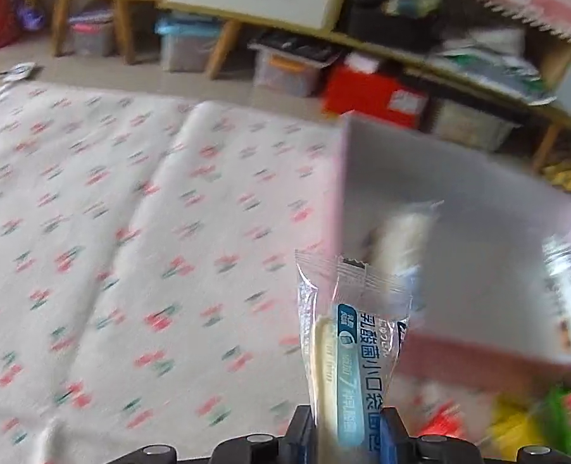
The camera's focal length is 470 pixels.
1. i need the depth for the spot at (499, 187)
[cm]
38.7 cm.
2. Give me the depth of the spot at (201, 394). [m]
0.229 m.
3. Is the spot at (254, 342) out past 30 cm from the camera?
No.
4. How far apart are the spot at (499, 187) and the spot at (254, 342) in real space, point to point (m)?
0.264 m.
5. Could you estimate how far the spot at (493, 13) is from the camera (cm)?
95.9 cm.
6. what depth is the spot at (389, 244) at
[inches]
11.5 in.
